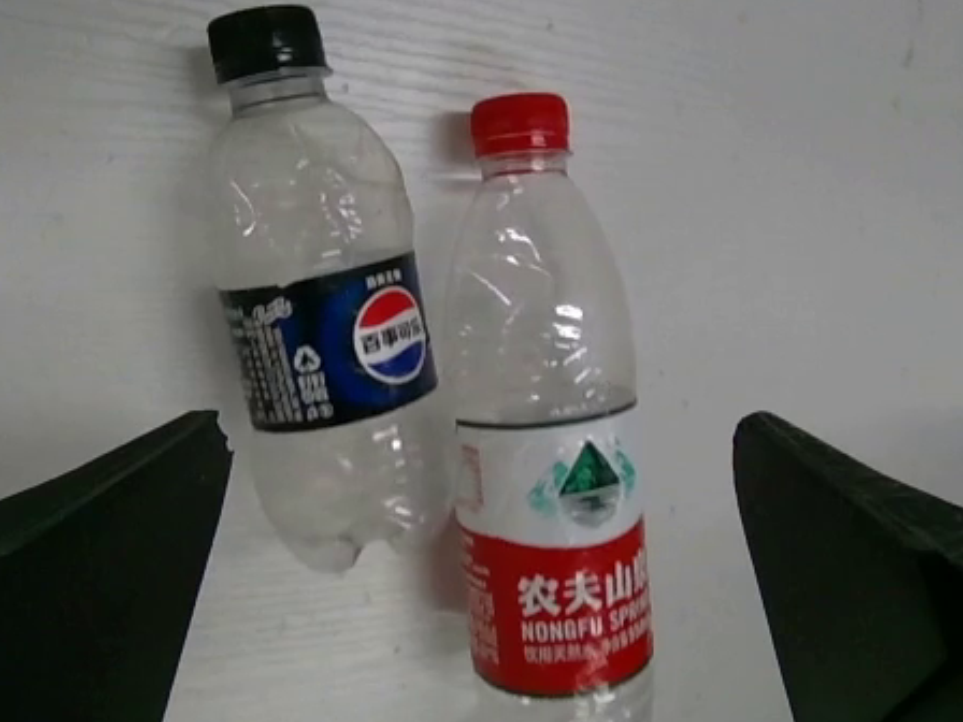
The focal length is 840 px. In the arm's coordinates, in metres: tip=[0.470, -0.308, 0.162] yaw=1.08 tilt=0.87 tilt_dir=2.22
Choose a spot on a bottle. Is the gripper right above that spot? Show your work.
Bottle: at (540, 344)
Where the gripper would land: (351, 365)
Offset right in the picture ~ 0.063 m
Offset up in the picture ~ -0.001 m
Picture right, in the arm's axes = (cos(yaw), sin(yaw)) = (cos(1.08), sin(1.08)) = (0.471, 0.882)
Picture up, in the arm's axes = (-sin(yaw), cos(yaw)) = (-0.882, 0.471)
Move = offset right * picture right + offset up * picture up = 0.063 * (0.471, 0.882) + (-0.001) * (-0.882, 0.471) = (0.031, 0.055) m
Goal = tip + move = (0.470, -0.308) + (0.031, 0.055) = (0.501, -0.253) m
Distance to move = sqrt(0.031**2 + 0.055**2) = 0.063 m
Lined up (within 0.02 m)? 0.063 >= 0.02, so no
